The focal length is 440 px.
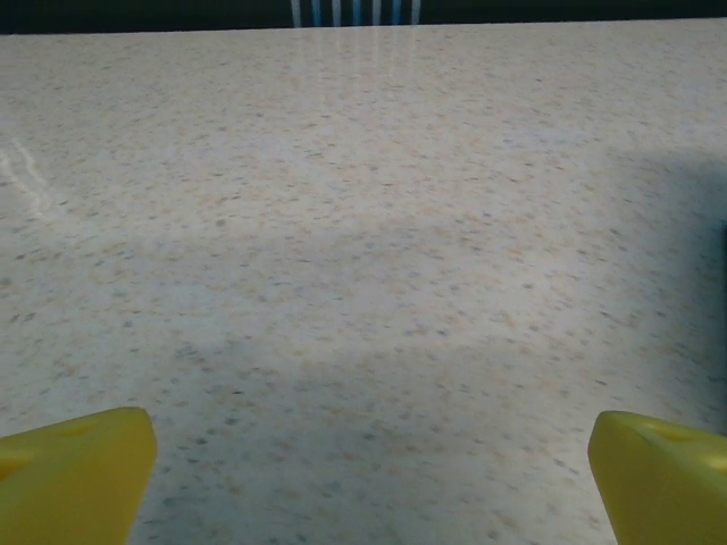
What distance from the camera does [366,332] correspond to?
0.20 meters

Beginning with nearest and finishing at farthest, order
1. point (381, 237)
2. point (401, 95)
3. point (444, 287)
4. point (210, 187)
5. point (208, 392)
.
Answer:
point (208, 392) < point (444, 287) < point (381, 237) < point (210, 187) < point (401, 95)

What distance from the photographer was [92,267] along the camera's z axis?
21.8 centimetres

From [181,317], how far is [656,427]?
0.595ft

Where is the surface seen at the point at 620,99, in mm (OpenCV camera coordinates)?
(189, -127, 322)

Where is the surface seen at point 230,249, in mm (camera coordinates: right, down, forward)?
(-68, -12, 226)

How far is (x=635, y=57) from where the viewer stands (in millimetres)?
364

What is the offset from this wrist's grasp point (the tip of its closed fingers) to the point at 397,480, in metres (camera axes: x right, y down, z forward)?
(0.011, 0.040, 0.064)

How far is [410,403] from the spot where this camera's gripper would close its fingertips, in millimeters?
85

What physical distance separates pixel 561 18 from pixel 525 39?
77 mm

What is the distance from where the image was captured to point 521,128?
296 mm

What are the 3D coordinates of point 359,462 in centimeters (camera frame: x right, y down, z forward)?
(-0.1, 7.0, 16.1)

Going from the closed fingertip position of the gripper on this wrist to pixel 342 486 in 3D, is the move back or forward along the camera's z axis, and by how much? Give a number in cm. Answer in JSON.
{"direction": "forward", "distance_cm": 6.2}

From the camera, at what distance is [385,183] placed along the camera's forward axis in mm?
259

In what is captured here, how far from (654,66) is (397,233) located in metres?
0.29

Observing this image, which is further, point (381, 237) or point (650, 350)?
point (381, 237)

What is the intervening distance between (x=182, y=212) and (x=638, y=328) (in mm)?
236

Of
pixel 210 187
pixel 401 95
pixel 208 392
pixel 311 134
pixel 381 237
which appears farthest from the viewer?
pixel 401 95

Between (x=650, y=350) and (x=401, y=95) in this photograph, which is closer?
(x=650, y=350)

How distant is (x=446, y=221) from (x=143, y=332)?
0.520ft

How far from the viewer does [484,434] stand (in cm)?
16.7

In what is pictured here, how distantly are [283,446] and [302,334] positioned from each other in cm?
4.9

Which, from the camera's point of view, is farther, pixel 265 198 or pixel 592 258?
pixel 265 198

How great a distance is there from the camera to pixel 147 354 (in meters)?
0.19

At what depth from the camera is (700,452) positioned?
2.78 inches

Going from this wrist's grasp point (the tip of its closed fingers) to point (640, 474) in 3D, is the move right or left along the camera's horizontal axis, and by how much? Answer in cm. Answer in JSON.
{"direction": "right", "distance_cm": 4.7}

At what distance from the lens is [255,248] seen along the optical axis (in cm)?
22.7
